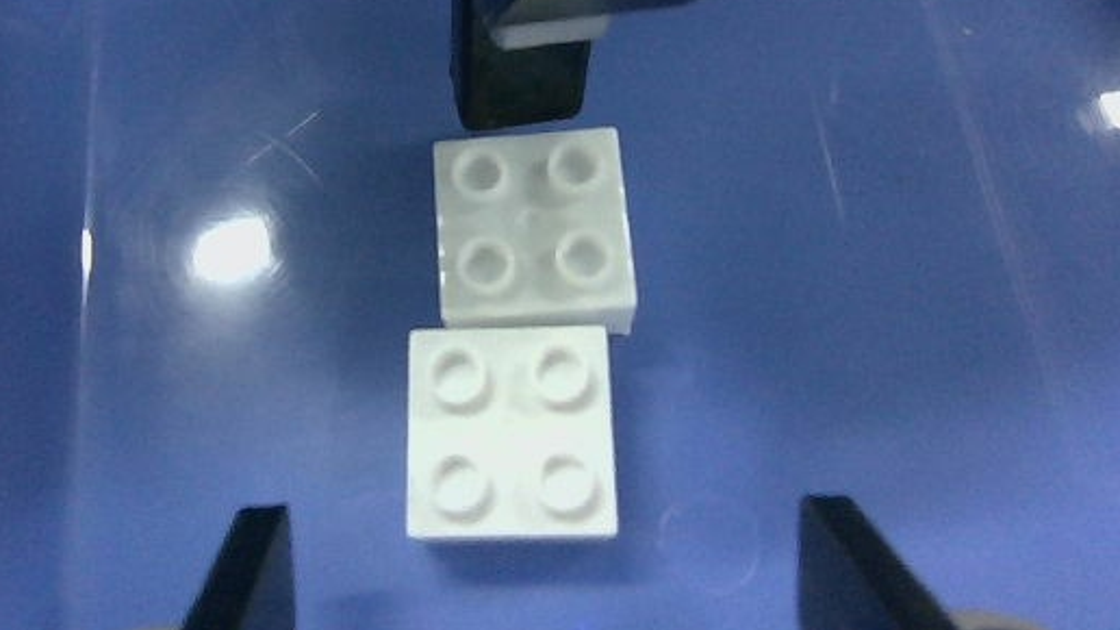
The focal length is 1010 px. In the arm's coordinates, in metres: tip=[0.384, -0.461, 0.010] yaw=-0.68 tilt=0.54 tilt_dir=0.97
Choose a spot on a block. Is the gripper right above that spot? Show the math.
Block: pixel (513, 459)
Where the gripper would land: (541, 539)
Offset right in the image ≈ -0.003 m
Offset up in the image ≈ 0.010 m
Image right, in the arm's axes = (cos(yaw), sin(yaw)) = (cos(-0.68), sin(-0.68)) = (0.778, -0.629)
Image up, in the arm's axes = (-sin(yaw), cos(yaw)) = (0.629, 0.778)
Move = offset right × image right + offset up × image up = -0.003 × (0.778, -0.629) + 0.010 × (0.629, 0.778) = (0.004, 0.010) m
Target = tip + move = (0.384, -0.461) + (0.004, 0.010) = (0.388, -0.451) m
Length of the move = √(0.004² + 0.010²) = 0.011 m
Lined up (within 0.02 m)? 0.011 < 0.02, so yes
